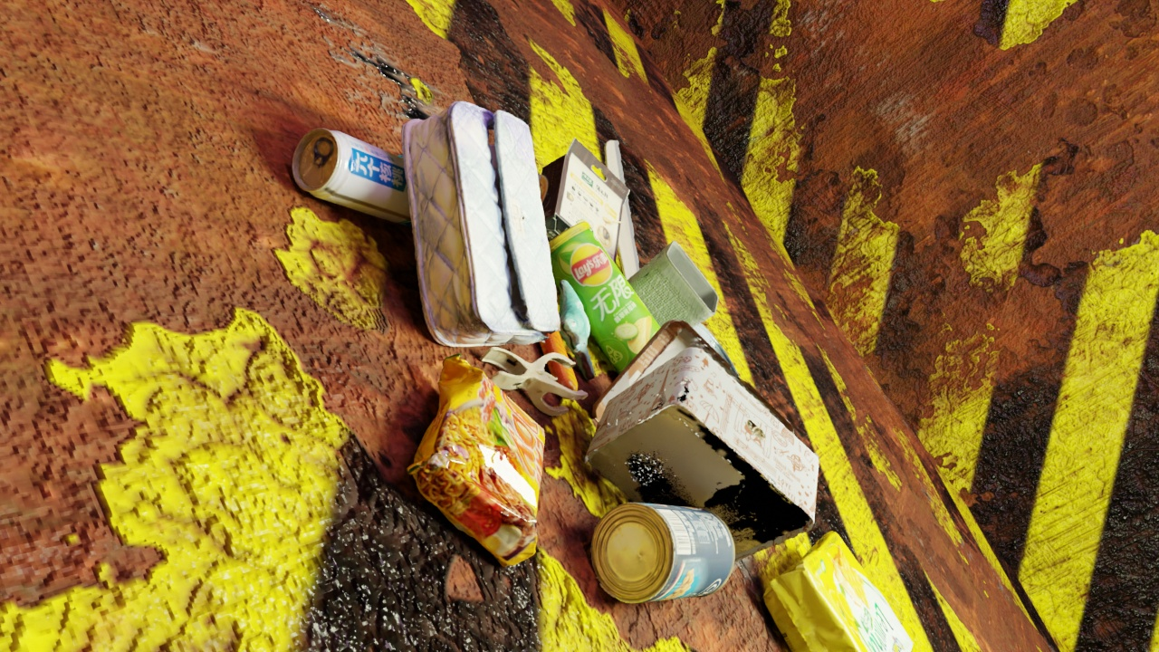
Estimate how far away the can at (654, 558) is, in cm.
66.6
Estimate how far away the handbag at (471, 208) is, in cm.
68.9
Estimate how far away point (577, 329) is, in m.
0.835
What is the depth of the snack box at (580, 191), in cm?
103.0
